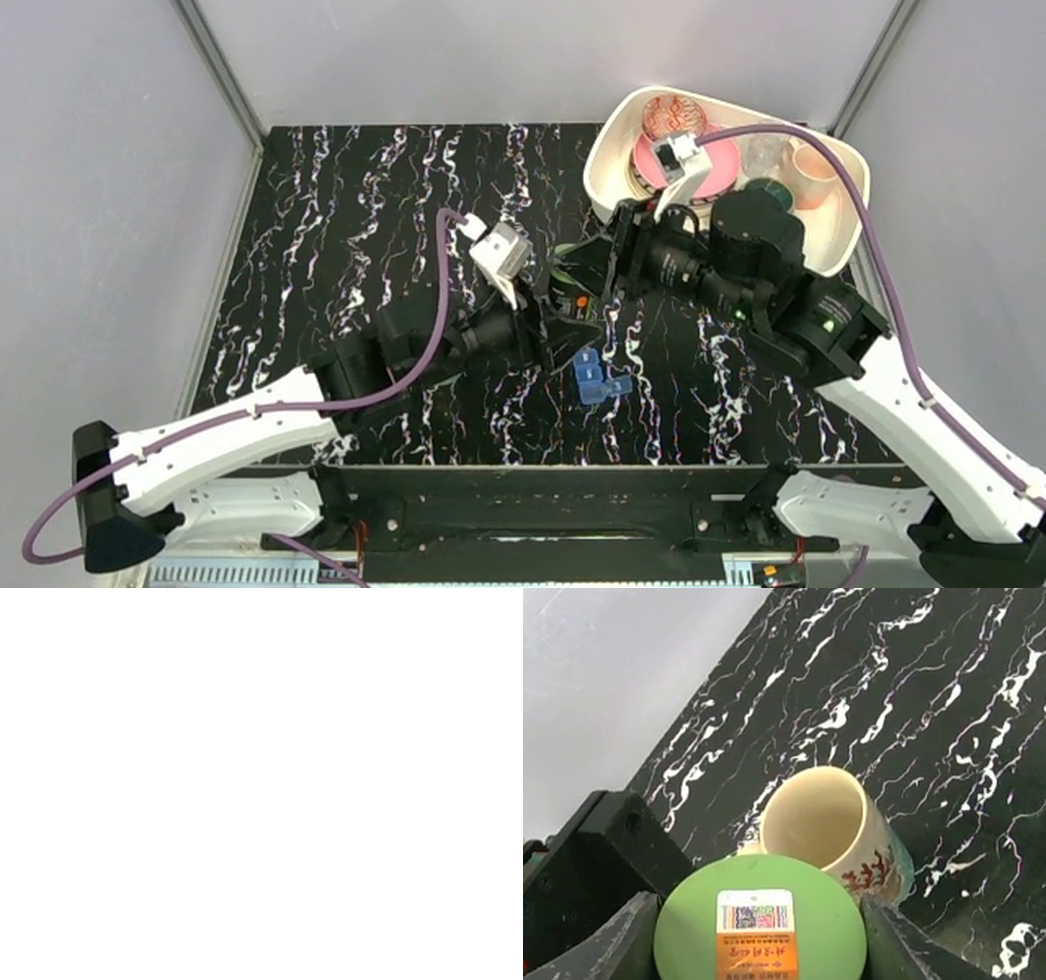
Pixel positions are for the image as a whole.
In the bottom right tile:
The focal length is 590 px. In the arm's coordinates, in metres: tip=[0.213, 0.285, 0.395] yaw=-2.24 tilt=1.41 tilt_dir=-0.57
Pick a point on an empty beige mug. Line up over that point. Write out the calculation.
Empty beige mug: at (830, 837)
Going straight down, the gripper lands at: (761, 886)
Error right in the image ≈ -0.117 m (measured in the arm's xy plane; from this camera angle, the point appears right of the landing spot)
Error up in the image ≈ 0.172 m
Image right, in the arm's axes = (cos(yaw), sin(yaw)) = (cos(-2.24), sin(-2.24)) = (-0.620, -0.784)
Image up, in the arm's axes = (-sin(yaw), cos(yaw)) = (0.784, -0.620)
Move = error right × image right + error up × image up = -0.117 × (-0.620, -0.784) + 0.172 × (0.784, -0.620) = (0.207, -0.015) m
New position = tip + move = (0.213, 0.285) + (0.207, -0.015) = (0.420, 0.270) m
Distance to move = √(0.207² + (-0.015)²) = 0.208 m
Lined up to begin with (within 0.02 m)? 0.208 ≥ 0.02, so no
